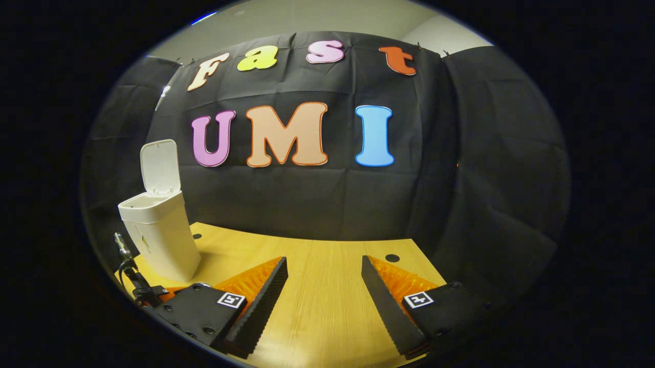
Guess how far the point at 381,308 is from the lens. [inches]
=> The depth is 3.4 in.
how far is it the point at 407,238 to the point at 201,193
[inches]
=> ~41.1 in
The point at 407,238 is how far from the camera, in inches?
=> Maybe 27.1 in.
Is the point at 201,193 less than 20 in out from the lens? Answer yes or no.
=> No
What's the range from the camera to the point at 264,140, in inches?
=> It's roughly 24.7 in from the lens.
